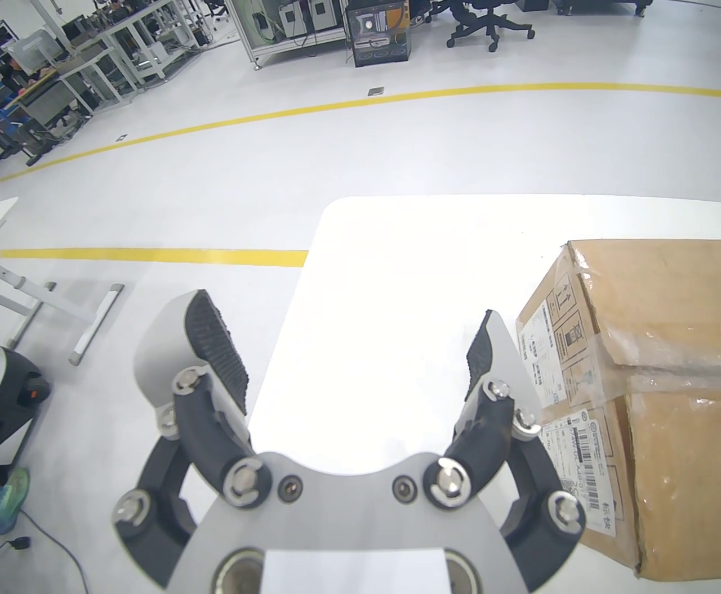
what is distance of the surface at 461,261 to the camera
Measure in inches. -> 17
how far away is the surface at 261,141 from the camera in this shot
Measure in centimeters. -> 194
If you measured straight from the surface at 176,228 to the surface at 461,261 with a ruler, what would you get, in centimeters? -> 180
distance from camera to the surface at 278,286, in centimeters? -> 126
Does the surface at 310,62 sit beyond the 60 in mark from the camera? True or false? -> True.
